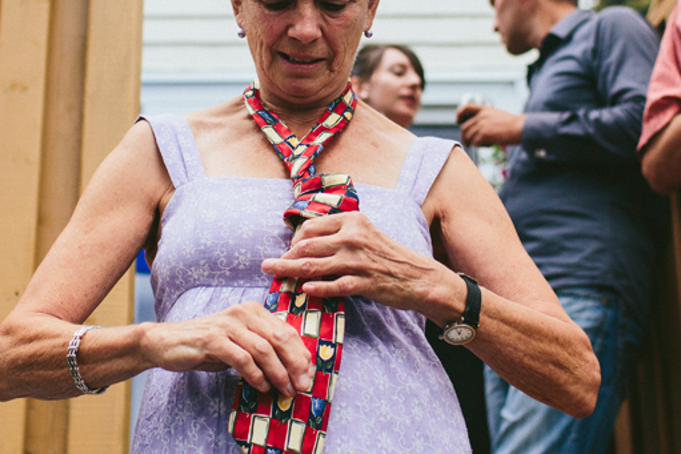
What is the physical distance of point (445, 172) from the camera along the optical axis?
167cm

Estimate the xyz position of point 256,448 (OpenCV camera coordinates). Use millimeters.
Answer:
(-106, 275, 1324)

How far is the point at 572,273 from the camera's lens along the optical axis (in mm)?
2599

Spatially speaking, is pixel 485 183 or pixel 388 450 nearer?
pixel 388 450

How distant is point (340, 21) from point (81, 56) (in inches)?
43.0

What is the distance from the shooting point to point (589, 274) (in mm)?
2593

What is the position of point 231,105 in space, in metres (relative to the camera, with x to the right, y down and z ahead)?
(-0.18, -0.20, 1.71)

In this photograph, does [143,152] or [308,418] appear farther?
[143,152]

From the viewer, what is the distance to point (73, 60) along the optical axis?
8.08 ft

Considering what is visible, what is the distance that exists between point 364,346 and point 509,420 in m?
1.25

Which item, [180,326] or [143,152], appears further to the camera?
[143,152]

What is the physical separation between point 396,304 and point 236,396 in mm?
246

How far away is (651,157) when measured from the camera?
234 centimetres

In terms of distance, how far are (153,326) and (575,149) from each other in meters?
1.63

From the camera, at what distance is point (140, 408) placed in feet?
4.85

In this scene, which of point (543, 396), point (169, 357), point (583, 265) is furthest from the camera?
point (583, 265)

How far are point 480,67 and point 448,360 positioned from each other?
262 cm

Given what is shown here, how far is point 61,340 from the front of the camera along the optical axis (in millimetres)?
1410

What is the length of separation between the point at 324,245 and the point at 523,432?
4.46 ft

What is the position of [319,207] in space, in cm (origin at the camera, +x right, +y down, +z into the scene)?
(-3, -3, 144)

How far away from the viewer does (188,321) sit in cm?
134

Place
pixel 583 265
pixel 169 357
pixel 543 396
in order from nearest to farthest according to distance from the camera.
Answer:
pixel 169 357
pixel 543 396
pixel 583 265

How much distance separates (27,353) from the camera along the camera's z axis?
142 centimetres
